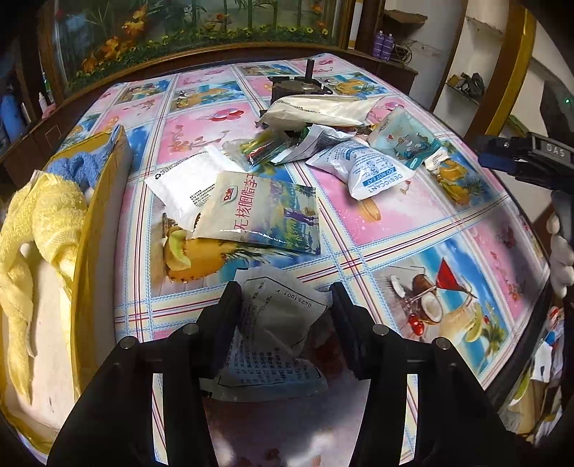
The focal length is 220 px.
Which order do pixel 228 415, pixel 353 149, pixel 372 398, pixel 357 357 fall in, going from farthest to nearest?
pixel 353 149
pixel 228 415
pixel 357 357
pixel 372 398

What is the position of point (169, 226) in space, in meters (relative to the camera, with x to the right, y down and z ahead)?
(-0.089, -0.007, 0.155)

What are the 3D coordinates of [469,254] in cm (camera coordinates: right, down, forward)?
(18.2, 1.9, 16.2)

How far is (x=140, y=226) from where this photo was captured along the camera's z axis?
0.153m

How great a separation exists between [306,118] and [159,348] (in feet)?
0.623

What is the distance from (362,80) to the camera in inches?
15.14

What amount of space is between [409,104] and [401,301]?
39.5cm

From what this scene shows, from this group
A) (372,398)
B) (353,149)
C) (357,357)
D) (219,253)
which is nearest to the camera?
(372,398)

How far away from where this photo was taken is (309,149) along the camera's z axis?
0.625ft

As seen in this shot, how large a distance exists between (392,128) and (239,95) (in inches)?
10.05

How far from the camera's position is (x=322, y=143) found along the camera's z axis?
18.9 cm

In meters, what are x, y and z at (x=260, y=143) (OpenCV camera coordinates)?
(-0.023, -0.089, 0.200)

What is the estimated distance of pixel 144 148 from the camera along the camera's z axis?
214 mm

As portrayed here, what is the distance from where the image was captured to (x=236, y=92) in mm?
319

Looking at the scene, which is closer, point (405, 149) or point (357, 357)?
point (357, 357)

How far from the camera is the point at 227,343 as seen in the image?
0.083 m

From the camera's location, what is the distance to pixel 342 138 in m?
0.188

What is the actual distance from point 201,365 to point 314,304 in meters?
0.065

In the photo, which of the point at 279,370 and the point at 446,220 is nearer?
the point at 279,370

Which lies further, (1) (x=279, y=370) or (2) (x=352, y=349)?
(1) (x=279, y=370)

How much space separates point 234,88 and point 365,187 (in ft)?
1.048

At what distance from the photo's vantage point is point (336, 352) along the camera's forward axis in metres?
0.114

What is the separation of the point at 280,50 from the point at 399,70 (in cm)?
83.3
